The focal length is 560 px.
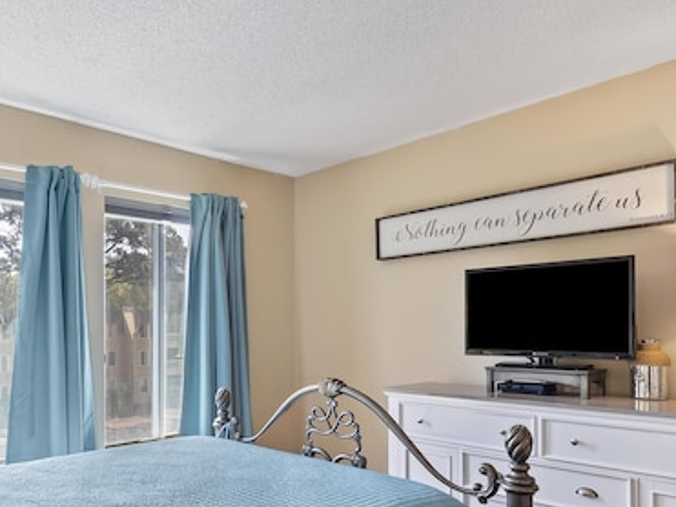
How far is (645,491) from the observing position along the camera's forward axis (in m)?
2.27

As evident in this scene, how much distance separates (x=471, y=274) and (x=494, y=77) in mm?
988

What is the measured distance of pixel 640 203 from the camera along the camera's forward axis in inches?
113

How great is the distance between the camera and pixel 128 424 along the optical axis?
3215 mm

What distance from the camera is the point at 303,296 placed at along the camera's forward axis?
4211 mm

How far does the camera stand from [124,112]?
2990mm

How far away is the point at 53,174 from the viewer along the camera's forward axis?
9.43 feet

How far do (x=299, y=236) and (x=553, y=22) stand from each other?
2306 mm

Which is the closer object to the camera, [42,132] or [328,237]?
[42,132]

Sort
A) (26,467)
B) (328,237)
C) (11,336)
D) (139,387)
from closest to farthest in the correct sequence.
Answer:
(26,467) → (11,336) → (139,387) → (328,237)

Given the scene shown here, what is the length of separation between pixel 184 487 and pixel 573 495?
65.2 inches

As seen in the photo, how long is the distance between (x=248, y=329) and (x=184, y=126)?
1444 mm

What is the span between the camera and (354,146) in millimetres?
3783

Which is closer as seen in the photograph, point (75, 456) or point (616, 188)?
point (75, 456)

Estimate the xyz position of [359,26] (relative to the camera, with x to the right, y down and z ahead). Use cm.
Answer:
(7, -87, 233)

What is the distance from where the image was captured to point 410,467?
2847mm

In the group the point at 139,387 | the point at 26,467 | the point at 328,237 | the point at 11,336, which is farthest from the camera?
the point at 328,237

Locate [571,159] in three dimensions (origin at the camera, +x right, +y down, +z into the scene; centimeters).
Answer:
(114, -46, 312)

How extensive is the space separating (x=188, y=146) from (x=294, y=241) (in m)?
1.13

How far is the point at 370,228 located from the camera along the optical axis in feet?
12.7

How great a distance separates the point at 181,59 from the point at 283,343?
2284 millimetres

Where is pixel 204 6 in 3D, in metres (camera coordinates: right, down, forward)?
(-0.50, -0.90, 2.09)

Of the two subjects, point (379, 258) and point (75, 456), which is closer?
point (75, 456)
